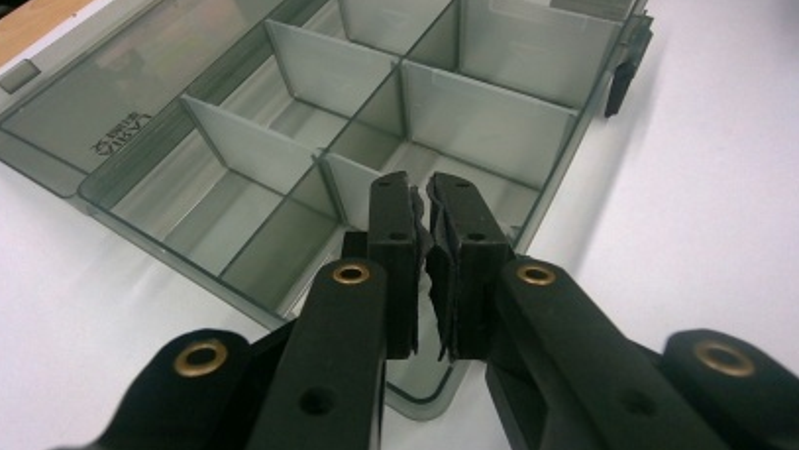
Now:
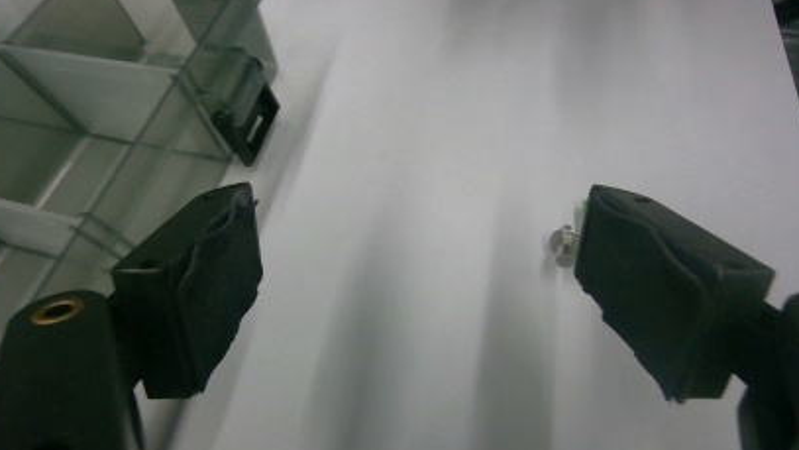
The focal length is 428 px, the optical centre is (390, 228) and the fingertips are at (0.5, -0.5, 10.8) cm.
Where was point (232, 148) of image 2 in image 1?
[611, 97]
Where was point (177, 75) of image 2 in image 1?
[623, 26]
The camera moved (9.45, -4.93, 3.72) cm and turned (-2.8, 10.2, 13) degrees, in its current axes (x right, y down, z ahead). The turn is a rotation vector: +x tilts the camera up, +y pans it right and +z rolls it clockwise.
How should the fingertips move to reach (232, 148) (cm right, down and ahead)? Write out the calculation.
Same point in image 1: (611, 97)
Lens distortion: small
Corrected for the turn = (611, 97) rotated by (2.8, -10.2, -13) degrees = (491, 47)
Parallax in x = 491 − 232 = 259 px
Pixels from centre = 491 − 390 = 101 px
Depth = (focal length × move right − pixels from centre × move ahead) ÷ parallax = (428 × 9.45 − 101 × 3.72) ÷ 259 = (4044.6 − 375.72) ÷ 259 = 3668.88 ÷ 259 = 14.2 cm
Right of the camera = (x − centre x) × depth ÷ focal length = (232 − 390) × 14.2 ÷ 428 = -5.2 cm
Down from the camera = (y − centre y) × depth ÷ focal length = (148 − 228) × 14.2 ÷ 428 = -2.7 cm
Offset = (right, down, depth) − fingertips = (-5.2, -2.7, 14.2) − (0.5, -0.5, 10.8) = (-5.7, -2.2, 3.4) cm
Between the fingers? no
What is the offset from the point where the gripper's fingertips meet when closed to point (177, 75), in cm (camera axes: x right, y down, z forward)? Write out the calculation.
Same point in image 1: (623, 26)
Lens distortion: small
Corrected for the turn = (623, 26) rotated by (2.8, -10.2, -13) degrees = (487, -23)
Parallax in x = 487 − 177 = 310 px
Pixels from centre = 487 − 390 = 97 px
Depth = (focal length × move right − pixels from centre × move ahead) ÷ parallax = (428 × 9.45 − 97 × 3.72) ÷ 310 = (4044.6 − 360.84) ÷ 310 = 3683.76 ÷ 310 = 11.9 cm
Right of the camera = (x − centre x) × depth ÷ focal length = (177 − 390) × 11.9 ÷ 428 = -5.9 cm
Down from the camera = (y − centre y) × depth ÷ focal length = (75 − 228) × 11.9 ÷ 428 = -4.3 cm
Offset = (right, down, depth) − fingertips = (-5.9, -4.3, 11.9) − (0.5, -0.5, 10.8) = (-6.4, -3.8, 1.1) cm
Between the fingers? no
